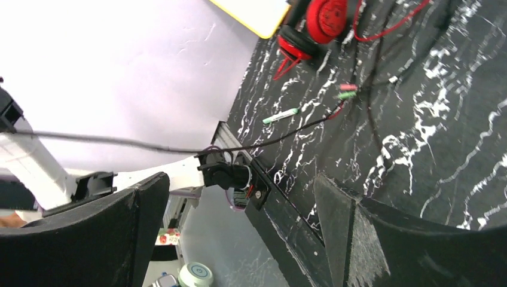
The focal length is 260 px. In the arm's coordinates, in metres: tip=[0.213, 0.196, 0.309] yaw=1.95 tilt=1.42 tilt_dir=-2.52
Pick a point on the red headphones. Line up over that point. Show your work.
Red headphones: at (326, 11)
Spot straight below the gripper: (462, 214)
Offset right in the image ≈ -0.081 m
Offset up in the image ≈ 0.368 m
Image right, in the arm's axes = (cos(yaw), sin(yaw)) = (cos(1.95), sin(1.95)) = (-0.370, 0.929)
Image up, in the arm's axes = (-sin(yaw), cos(yaw)) = (-0.929, -0.370)
Move = offset right × image right + offset up × image up = -0.081 × (-0.370, 0.929) + 0.368 × (-0.929, -0.370) = (-0.312, -0.211) m
Target = tip + move = (0.213, 0.196) + (-0.312, -0.211) = (-0.099, -0.015) m
Length of the move = √((-0.312)² + (-0.211)²) = 0.377 m
Lined up already (within 0.02 m)? 0.377 ≥ 0.02, so no
